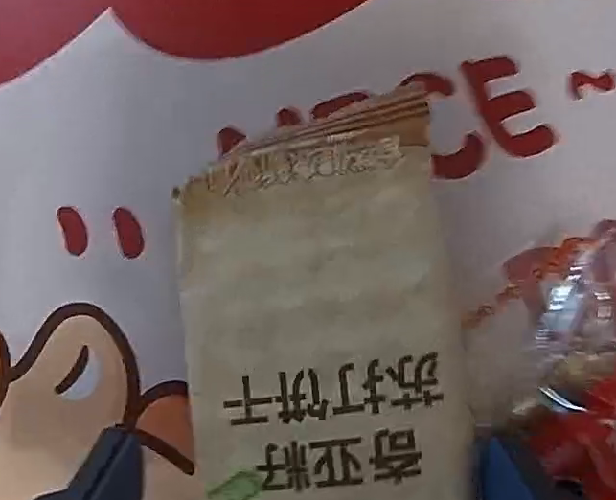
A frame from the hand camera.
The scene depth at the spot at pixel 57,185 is 5.7 inches.
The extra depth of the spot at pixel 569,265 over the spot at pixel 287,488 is 1.3 inches.
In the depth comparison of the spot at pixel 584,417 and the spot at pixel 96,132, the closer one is the spot at pixel 584,417.
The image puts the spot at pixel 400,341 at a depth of 4.6 inches.
